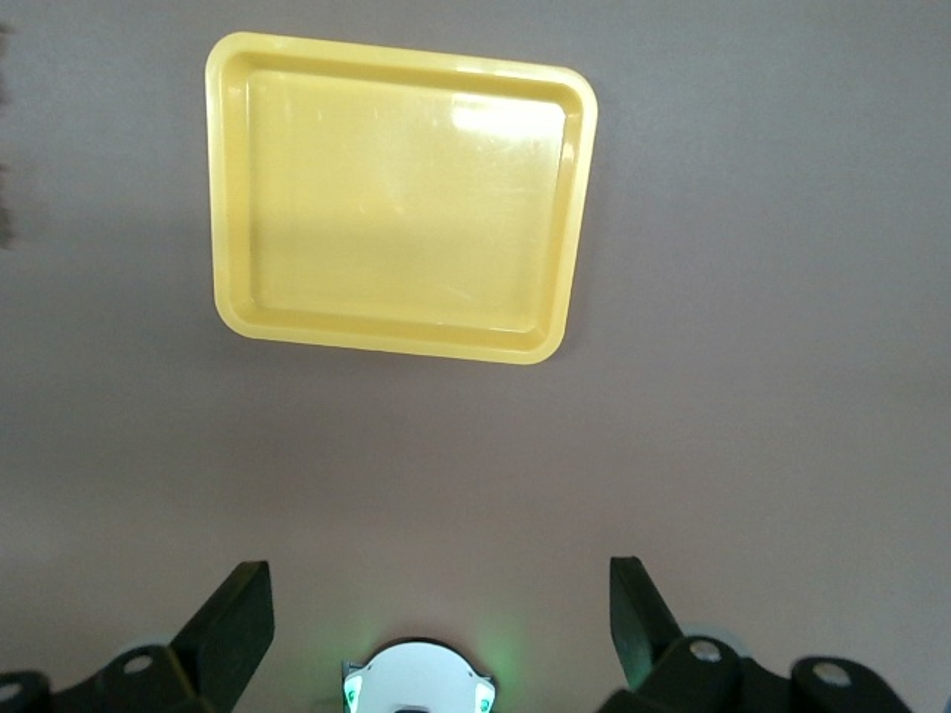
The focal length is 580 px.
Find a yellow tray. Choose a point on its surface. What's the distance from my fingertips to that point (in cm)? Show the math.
Where the fingertips would meet: pixel (441, 568), depth ~ 16.4 cm
Yellow tray: pixel (394, 343), depth ~ 55.5 cm
Forward = object depth - fingertip depth = 55.5 - 16.4 = 39.1 cm
Right of the fingertips ~ -7.1 cm
Down from the fingertips ~ -7.4 cm
Straight-line distance = sqrt(forward**2 + right**2 + down**2) = sqrt(39.1**2 + (-7.1)**2 + (-7.4)**2) = 40.4 cm
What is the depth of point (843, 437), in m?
0.608
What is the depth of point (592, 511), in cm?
64.0
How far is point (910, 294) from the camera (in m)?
0.558
